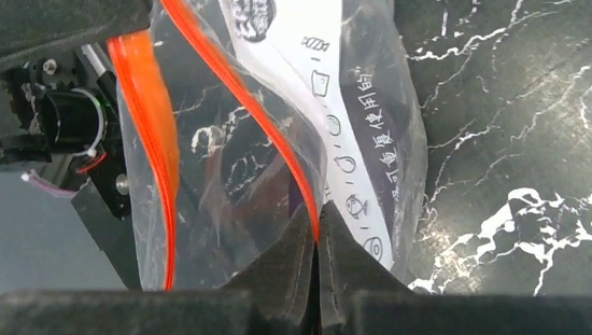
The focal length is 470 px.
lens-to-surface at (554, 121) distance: 12.2 inches.
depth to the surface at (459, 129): 13.3 inches.
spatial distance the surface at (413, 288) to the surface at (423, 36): 7.6 inches.
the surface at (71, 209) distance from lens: 20.1 inches.
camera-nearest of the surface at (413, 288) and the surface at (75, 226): The surface at (413, 288).
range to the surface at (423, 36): 13.4 inches.
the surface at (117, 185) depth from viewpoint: 18.6 inches.
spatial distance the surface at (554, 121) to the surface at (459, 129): 2.5 inches.
